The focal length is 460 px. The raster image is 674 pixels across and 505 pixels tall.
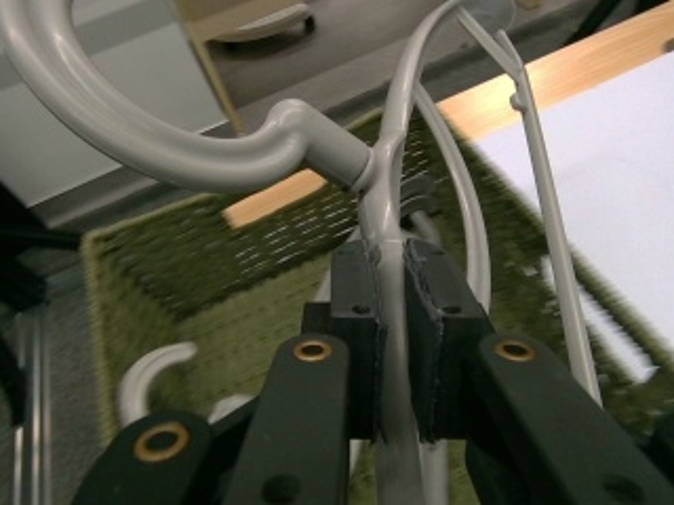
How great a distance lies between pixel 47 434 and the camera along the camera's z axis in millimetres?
1025

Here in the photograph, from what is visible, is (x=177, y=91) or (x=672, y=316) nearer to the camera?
(x=672, y=316)

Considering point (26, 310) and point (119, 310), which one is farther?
point (26, 310)

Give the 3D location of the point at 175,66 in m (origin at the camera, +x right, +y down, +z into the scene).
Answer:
(-0.447, -0.518, 1.268)

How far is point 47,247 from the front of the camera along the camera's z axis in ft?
3.852

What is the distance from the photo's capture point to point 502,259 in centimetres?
31.6

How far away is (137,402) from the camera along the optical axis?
25.3 cm

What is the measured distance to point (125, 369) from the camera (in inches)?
10.64

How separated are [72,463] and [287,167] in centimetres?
114.1

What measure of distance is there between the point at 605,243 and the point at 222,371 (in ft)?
1.052

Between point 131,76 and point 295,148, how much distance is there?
53.01 inches

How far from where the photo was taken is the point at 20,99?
1.167 meters

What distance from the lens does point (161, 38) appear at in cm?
120.2

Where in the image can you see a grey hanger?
(390, 261)

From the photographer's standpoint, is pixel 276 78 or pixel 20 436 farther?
pixel 276 78

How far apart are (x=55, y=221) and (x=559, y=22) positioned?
1.785m

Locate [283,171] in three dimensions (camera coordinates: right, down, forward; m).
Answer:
(-0.011, -0.017, 0.096)

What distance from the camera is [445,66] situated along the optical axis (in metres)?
1.527
